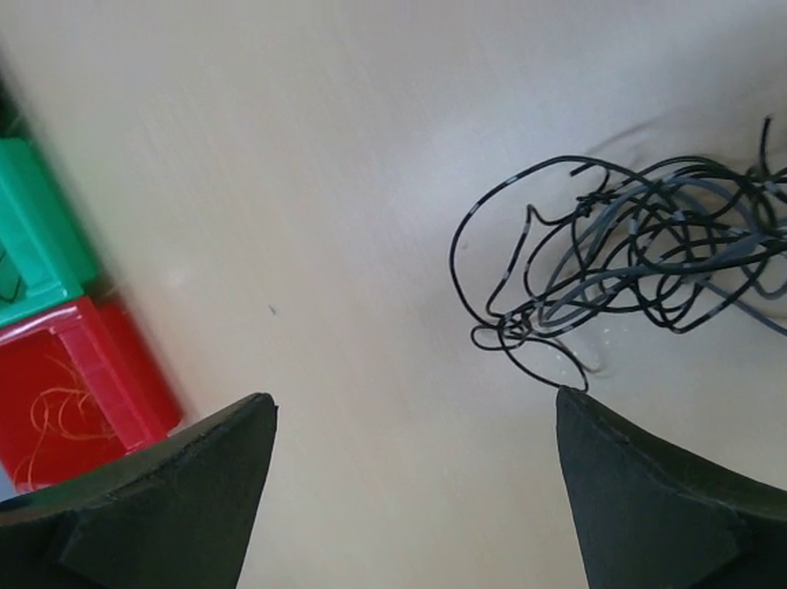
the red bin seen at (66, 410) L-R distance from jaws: left by 0.298 m
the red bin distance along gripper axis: 0.156 m
